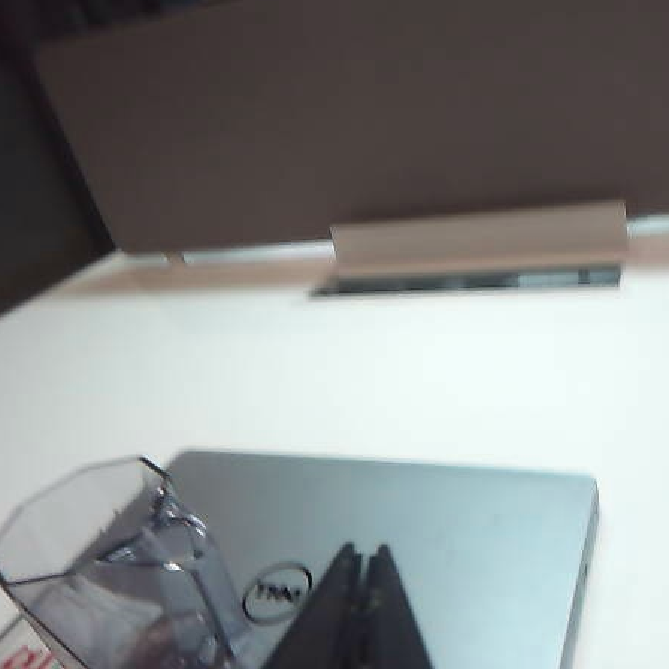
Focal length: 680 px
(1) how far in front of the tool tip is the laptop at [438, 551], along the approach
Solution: 0.192 m
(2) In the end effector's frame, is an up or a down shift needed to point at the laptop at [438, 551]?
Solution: down
